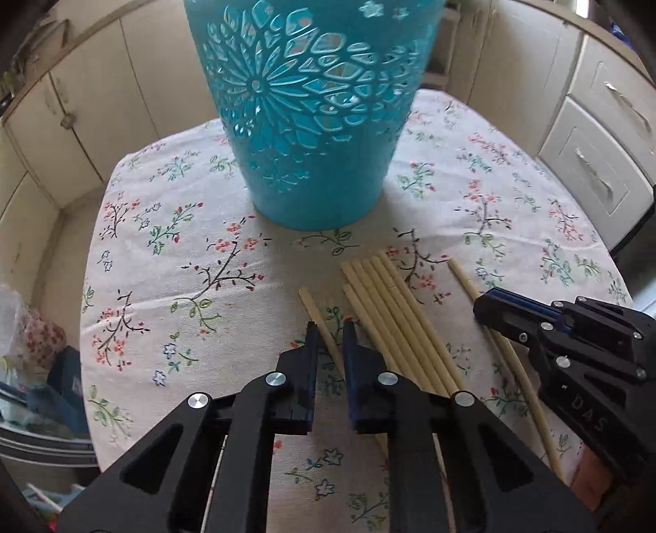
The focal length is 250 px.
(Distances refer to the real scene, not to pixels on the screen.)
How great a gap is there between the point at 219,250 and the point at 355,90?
0.412ft

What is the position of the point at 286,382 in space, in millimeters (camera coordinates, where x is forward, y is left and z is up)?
(74, 13, -37)

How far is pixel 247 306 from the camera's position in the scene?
0.136m

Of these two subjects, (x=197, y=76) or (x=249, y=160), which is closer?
(x=249, y=160)

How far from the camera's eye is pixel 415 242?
160mm

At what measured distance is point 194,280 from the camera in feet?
0.472

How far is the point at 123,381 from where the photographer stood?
10.5 centimetres

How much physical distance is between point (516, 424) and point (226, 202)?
25.0 cm

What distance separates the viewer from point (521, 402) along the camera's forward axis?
0.101 m

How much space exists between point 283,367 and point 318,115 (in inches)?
3.87

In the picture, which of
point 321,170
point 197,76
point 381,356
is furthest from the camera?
point 197,76

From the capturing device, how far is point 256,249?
15.7cm

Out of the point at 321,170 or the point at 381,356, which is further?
the point at 321,170

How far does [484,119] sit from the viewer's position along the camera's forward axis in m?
0.263

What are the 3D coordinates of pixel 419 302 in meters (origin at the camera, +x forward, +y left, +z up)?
(0.139, -0.054, -0.021)

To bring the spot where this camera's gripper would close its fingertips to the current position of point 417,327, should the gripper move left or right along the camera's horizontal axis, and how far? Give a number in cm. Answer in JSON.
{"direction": "right", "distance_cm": 5.0}

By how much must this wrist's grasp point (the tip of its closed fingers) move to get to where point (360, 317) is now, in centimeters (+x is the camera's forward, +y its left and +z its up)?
(0.3, -1.9, 0.7)

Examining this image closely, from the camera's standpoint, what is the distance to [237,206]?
176mm

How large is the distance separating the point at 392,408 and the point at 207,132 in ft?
0.974

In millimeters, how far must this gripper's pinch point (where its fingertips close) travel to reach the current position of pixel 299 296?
26

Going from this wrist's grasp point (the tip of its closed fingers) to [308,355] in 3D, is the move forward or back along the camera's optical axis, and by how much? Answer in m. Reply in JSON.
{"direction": "back", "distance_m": 0.038}

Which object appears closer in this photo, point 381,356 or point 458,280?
point 381,356

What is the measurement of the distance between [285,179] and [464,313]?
0.127 metres

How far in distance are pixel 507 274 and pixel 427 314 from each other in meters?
0.075

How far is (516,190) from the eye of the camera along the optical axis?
19.3cm

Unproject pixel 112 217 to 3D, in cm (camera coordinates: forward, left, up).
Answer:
(17.0, 19.9, 4.5)

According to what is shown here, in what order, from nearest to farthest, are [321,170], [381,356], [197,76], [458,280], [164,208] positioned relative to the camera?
1. [381,356]
2. [321,170]
3. [458,280]
4. [164,208]
5. [197,76]
